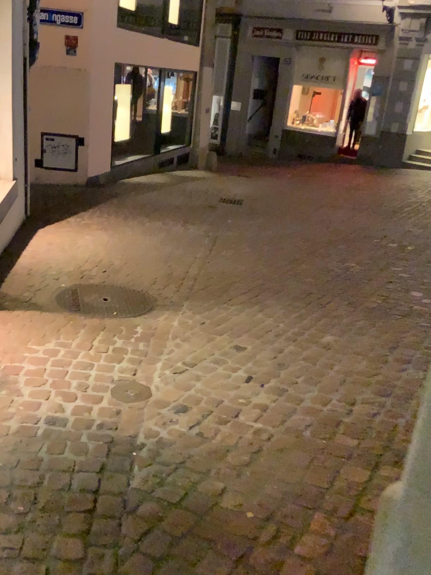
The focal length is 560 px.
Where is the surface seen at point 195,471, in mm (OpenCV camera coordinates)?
(-75, 677, 2112)

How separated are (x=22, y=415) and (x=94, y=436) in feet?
1.08

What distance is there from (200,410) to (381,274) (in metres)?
2.62

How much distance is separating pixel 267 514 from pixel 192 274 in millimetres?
2814

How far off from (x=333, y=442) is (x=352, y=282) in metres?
2.33

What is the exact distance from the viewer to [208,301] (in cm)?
396

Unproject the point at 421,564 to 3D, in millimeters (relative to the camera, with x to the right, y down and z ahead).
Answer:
(388, 522, 1100)

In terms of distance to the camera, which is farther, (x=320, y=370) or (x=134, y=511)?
(x=320, y=370)

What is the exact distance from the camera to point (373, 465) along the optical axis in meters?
2.15

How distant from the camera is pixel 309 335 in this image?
3.40 meters

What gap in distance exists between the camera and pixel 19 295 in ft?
12.2

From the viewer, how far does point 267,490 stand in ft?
6.59

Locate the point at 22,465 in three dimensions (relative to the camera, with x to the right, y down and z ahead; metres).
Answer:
(-0.69, 0.64, 2.04)

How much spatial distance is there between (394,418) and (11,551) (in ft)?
5.21

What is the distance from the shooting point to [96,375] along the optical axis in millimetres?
2774

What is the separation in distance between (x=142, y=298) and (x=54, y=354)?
42.1 inches

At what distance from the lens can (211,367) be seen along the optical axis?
116 inches

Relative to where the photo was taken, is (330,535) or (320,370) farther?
(320,370)

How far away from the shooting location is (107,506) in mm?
1905

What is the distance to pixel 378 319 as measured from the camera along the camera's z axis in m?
3.64
